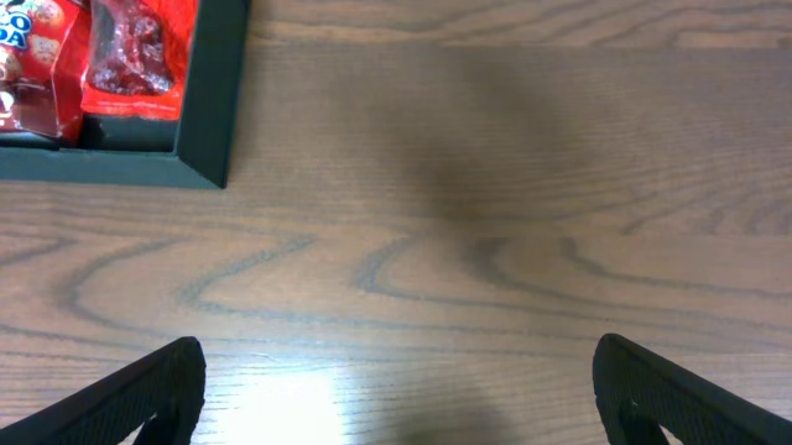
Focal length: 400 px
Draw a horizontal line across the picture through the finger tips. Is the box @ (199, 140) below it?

No.

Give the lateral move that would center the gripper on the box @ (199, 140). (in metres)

0.140 metres to the left.

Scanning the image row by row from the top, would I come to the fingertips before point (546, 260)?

No.

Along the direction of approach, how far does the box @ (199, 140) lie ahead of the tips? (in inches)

8.4 inches.

